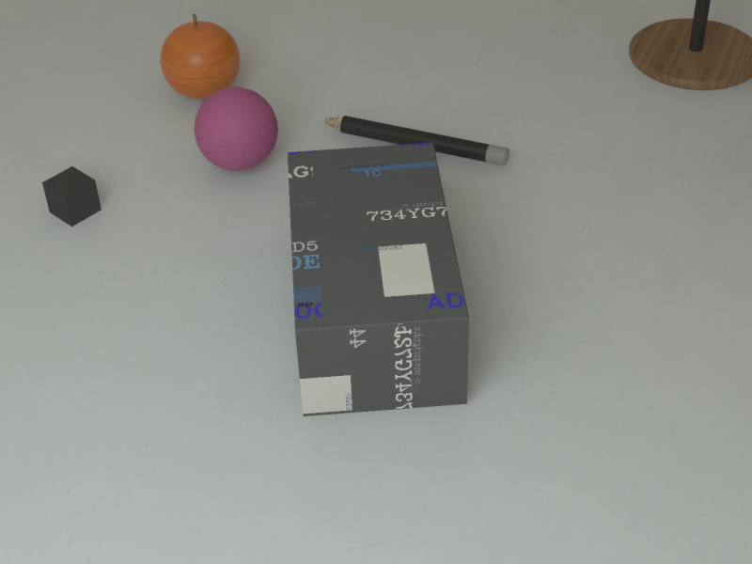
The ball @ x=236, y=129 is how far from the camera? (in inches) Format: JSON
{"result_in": 32.7}
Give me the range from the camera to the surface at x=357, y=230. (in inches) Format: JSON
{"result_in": 27.9}
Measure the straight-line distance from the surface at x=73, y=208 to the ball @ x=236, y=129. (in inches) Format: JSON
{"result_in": 4.7}
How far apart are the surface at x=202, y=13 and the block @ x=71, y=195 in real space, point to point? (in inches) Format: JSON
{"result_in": 11.6}
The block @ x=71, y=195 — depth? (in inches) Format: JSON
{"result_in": 32.1}
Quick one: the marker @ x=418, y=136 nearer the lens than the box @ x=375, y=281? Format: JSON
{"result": false}
